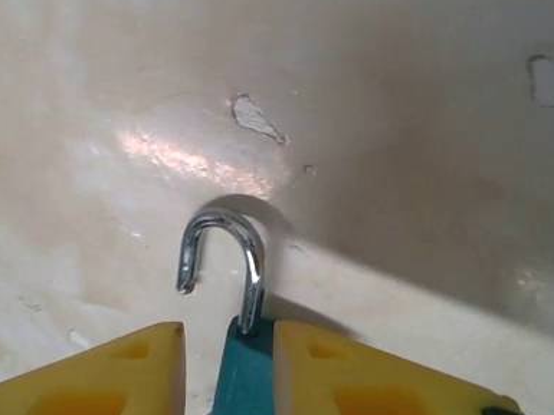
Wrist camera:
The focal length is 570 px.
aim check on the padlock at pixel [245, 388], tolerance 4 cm Yes
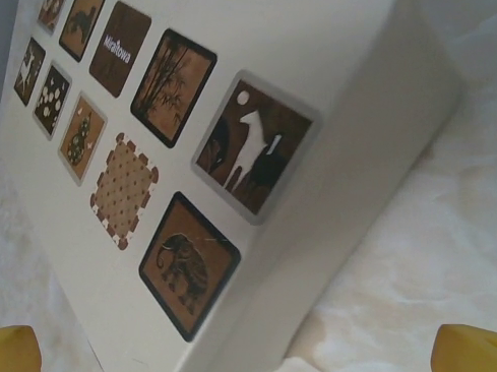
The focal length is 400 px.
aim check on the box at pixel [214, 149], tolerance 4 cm Yes
